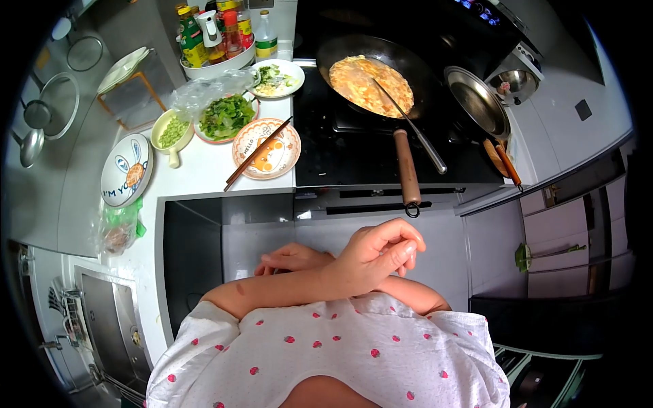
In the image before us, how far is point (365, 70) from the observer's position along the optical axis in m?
0.53

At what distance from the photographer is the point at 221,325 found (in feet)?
0.62

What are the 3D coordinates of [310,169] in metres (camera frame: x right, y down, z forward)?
(-0.030, -0.083, 0.532)

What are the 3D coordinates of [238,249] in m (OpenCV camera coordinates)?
(-0.503, 0.284, 1.162)

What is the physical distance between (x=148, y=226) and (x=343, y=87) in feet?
2.14

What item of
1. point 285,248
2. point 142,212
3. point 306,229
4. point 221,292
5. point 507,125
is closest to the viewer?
point 221,292

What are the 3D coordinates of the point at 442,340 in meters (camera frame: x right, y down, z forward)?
(0.133, 0.155, 0.167)

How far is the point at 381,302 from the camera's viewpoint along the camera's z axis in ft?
0.80

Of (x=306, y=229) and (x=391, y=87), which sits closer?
(x=391, y=87)

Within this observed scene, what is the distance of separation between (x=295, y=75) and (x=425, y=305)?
70.7cm

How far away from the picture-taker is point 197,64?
41.5 centimetres

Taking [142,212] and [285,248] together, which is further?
[142,212]

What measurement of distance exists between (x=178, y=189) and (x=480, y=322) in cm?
73.8

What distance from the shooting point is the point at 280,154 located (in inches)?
20.94

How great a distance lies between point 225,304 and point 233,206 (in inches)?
41.83

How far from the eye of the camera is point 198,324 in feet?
0.56

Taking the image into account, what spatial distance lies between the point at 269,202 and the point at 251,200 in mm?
106

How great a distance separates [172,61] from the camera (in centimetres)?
40.7

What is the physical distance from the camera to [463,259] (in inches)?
53.13

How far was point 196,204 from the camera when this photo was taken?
32.16 inches

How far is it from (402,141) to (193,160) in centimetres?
54.5

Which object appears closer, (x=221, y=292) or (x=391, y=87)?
(x=221, y=292)

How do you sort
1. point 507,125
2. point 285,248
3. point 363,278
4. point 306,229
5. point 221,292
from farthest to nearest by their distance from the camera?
point 306,229
point 507,125
point 285,248
point 221,292
point 363,278
